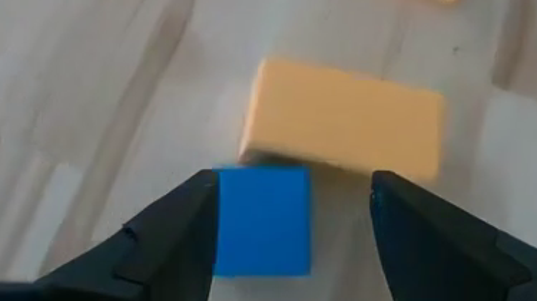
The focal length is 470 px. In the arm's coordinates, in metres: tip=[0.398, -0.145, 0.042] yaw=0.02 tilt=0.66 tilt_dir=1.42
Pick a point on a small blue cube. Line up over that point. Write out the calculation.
Small blue cube: at (261, 220)
Going straight down, the gripper lands at: (285, 205)
Error right in the image ≈ -0.007 m
Error up in the image ≈ -0.004 m
Image right, in the arm's axes = (cos(yaw), sin(yaw)) = (cos(0.02), sin(0.02)) = (1.000, 0.020)
Image up, in the arm's axes = (-sin(yaw), cos(yaw)) = (-0.020, 1.000)
Move = error right × image right + error up × image up = -0.007 × (1.000, 0.020) + (-0.004) × (-0.020, 1.000) = (-0.007, -0.004) m
Goal = tip + move = (0.398, -0.145) + (-0.007, -0.004) = (0.391, -0.149) m
Distance to move = √((-0.007)² + (-0.004)²) = 0.008 m
Lined up before moving (within 0.02 m)? 0.008 < 0.02, so yes
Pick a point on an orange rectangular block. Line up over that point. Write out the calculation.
Orange rectangular block: at (344, 119)
Going straight down, the gripper lands at: (285, 205)
Error right in the image ≈ 0.019 m
Error up in the image ≈ 0.026 m
Image right, in the arm's axes = (cos(yaw), sin(yaw)) = (cos(0.02), sin(0.02)) = (1.000, 0.020)
Image up, in the arm's axes = (-sin(yaw), cos(yaw)) = (-0.020, 1.000)
Move = error right × image right + error up × image up = 0.019 × (1.000, 0.020) + 0.026 × (-0.020, 1.000) = (0.018, 0.026) m
Goal = tip + move = (0.398, -0.145) + (0.018, 0.026) = (0.416, -0.119) m
Distance to move = √(0.018² + 0.026²) = 0.032 m
Lined up before moving (within 0.02 m)? 0.032 ≥ 0.02, so no
